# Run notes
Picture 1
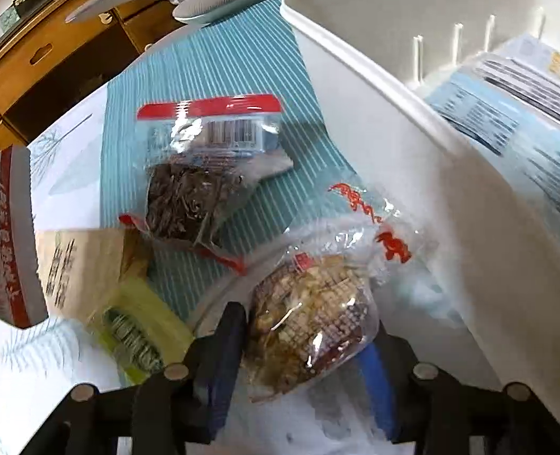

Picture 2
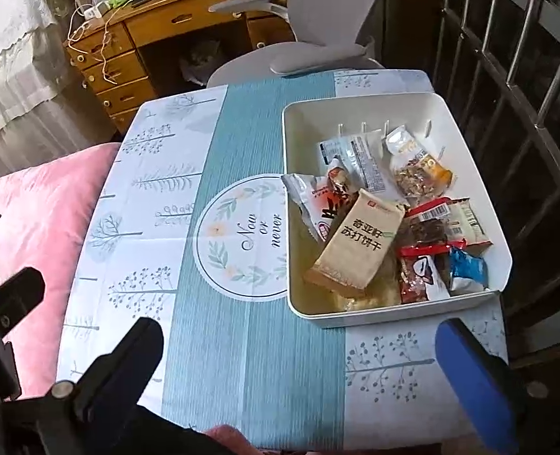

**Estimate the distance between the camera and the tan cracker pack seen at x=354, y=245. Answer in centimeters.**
Around 33.5cm.

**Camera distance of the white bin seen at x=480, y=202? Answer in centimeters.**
Around 35.3cm.

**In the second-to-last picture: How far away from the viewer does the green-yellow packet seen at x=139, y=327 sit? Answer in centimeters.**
Around 13.5cm.

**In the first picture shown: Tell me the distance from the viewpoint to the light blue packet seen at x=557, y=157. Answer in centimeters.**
Around 10.7cm.

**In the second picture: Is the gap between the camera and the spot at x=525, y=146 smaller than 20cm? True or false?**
False.

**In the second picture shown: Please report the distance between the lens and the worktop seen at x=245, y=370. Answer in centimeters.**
Around 37.3cm.

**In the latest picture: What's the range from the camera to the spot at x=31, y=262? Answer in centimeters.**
Around 70.1cm.

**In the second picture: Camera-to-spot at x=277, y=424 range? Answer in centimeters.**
Around 33.2cm.

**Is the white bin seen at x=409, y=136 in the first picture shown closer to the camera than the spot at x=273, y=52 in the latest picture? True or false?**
True.

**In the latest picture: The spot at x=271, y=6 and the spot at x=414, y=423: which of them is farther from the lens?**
The spot at x=271, y=6.

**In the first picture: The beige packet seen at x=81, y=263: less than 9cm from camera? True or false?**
False.

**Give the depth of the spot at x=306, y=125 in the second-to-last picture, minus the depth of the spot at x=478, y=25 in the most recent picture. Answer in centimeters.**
-32.6cm.

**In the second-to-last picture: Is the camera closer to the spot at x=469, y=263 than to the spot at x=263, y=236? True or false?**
True.

